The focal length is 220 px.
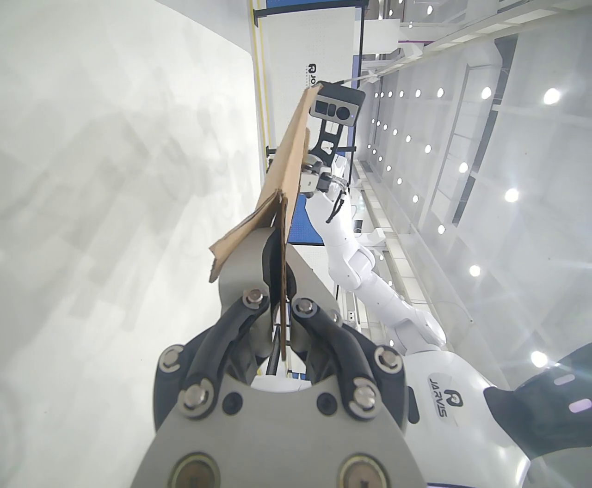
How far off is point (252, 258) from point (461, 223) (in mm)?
5473

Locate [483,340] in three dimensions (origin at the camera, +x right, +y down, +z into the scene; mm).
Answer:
(3432, 1580, 3566)

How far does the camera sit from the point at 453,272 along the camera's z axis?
4.374 meters

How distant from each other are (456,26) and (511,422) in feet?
21.003

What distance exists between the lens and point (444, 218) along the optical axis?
15.228 ft

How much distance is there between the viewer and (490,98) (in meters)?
3.590

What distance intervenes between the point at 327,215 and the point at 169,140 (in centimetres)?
29.1

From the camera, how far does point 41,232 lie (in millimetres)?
138

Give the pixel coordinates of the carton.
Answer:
(289, 175)

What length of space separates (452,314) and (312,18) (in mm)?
5268

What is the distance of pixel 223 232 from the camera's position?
1.469 feet

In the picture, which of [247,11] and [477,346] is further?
[477,346]

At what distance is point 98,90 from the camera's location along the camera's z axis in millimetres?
169

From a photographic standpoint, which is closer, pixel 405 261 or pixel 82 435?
pixel 82 435

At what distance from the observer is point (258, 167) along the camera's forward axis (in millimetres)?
661

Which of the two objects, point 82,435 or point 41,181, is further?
point 82,435

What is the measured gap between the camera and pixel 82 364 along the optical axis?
0.168 metres

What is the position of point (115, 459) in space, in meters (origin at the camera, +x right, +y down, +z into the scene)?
(-0.166, 0.210, 0.197)
